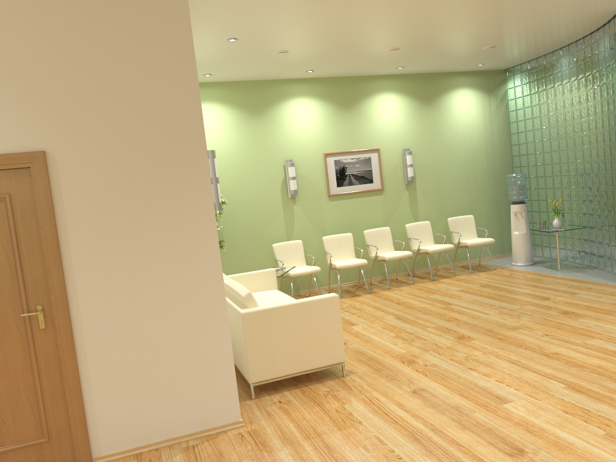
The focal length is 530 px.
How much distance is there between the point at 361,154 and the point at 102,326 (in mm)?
5870

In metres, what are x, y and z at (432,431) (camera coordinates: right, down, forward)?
(0.83, 1.33, 3.55)

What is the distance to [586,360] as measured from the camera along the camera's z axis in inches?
176

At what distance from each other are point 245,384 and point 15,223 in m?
2.39

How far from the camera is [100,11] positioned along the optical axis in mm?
3498

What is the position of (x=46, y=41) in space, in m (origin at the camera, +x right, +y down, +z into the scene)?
(-1.67, -1.21, 3.40)

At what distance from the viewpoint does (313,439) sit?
11.9 ft

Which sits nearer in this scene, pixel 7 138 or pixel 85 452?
pixel 7 138

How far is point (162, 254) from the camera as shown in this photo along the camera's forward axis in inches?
146

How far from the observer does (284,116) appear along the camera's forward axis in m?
8.20

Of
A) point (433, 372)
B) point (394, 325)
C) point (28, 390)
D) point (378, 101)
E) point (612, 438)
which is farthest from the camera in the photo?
point (378, 101)

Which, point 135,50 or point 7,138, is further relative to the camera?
point 135,50

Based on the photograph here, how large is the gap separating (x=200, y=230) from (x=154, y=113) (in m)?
0.85

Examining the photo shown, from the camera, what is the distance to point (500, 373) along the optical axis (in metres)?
4.40

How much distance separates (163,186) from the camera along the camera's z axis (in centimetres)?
368

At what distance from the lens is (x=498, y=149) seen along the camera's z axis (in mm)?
9573

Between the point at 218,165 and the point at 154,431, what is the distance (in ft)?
15.7

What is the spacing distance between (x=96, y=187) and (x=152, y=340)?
1.11 m

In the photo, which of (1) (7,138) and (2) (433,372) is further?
(2) (433,372)

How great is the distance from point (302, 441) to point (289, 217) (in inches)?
196

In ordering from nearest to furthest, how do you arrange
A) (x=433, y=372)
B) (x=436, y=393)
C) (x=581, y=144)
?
(x=436, y=393) → (x=433, y=372) → (x=581, y=144)

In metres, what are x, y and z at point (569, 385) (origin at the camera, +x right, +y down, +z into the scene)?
(1.97, 1.17, 4.01)

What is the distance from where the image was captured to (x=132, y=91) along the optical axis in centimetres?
359
